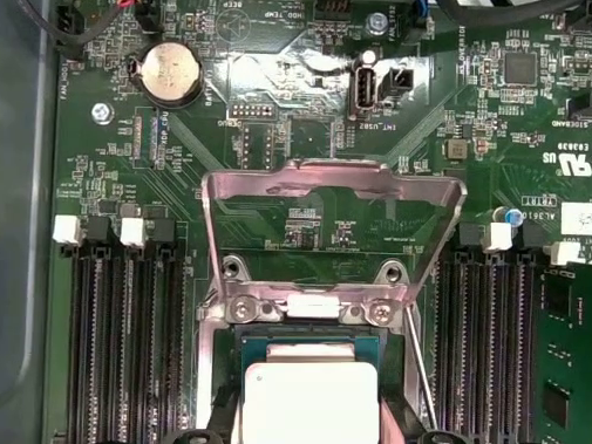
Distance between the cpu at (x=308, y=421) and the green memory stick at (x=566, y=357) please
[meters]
approx. 0.082 m

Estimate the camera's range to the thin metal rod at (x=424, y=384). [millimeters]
approx. 163 mm

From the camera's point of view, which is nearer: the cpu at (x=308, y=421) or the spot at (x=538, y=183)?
the cpu at (x=308, y=421)

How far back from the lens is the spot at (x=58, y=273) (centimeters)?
approx. 15.6 cm

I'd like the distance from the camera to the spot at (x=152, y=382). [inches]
approx. 6.3 in

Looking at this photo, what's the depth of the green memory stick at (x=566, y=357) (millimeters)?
approx. 146 mm

